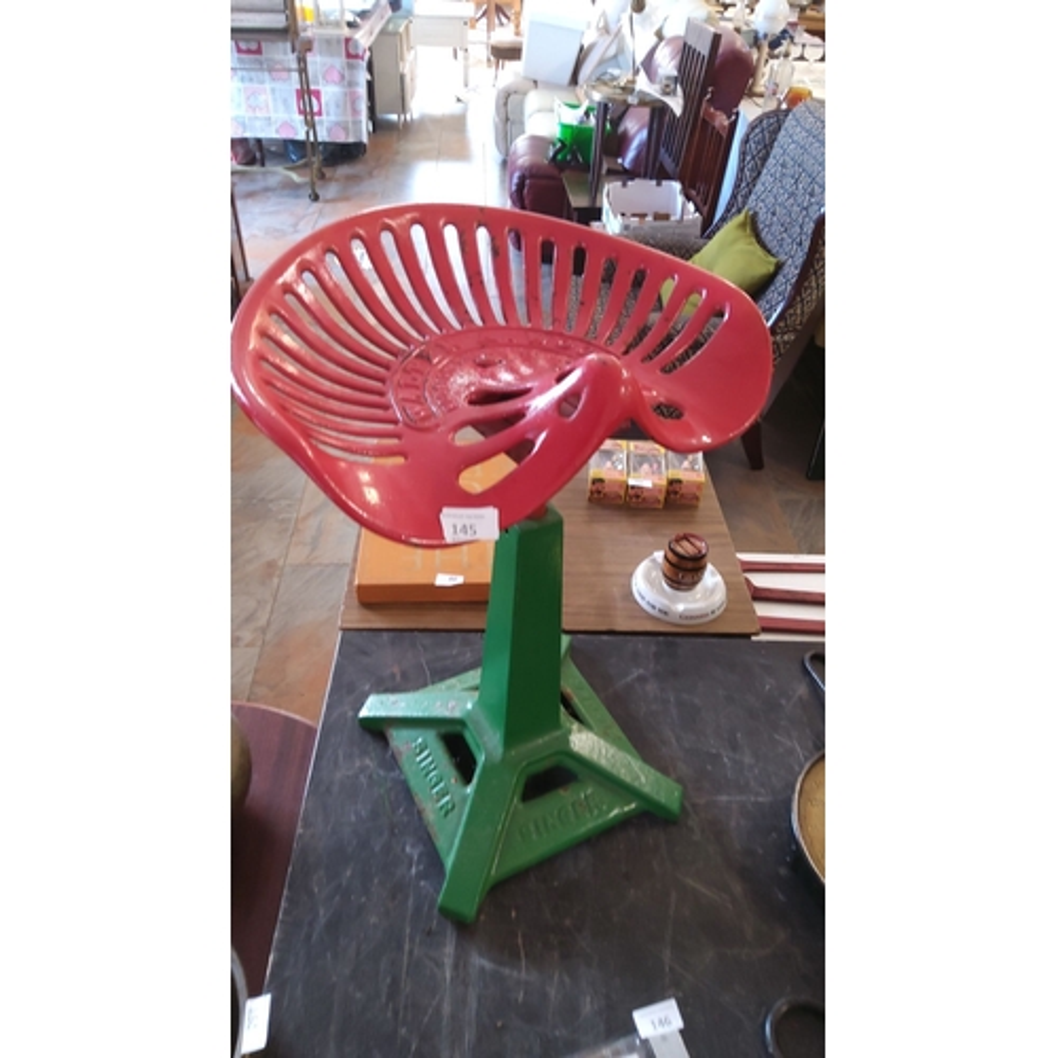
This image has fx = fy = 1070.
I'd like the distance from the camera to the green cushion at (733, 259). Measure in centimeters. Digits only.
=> 308
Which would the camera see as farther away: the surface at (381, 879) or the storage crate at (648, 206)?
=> storage crate at (648, 206)
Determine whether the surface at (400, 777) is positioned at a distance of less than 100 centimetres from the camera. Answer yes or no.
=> no
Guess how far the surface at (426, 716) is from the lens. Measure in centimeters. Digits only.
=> 184
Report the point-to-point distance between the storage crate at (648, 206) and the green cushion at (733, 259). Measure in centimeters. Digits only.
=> 84
